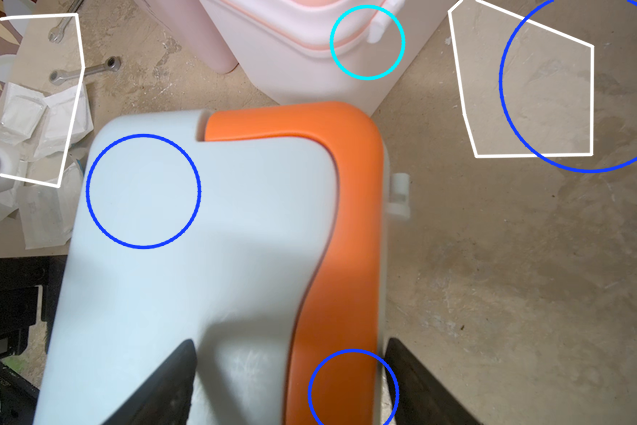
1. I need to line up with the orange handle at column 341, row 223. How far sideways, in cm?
right 1.9 centimetres
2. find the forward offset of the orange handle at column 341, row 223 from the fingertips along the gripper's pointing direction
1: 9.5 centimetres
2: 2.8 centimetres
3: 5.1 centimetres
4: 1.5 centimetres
4
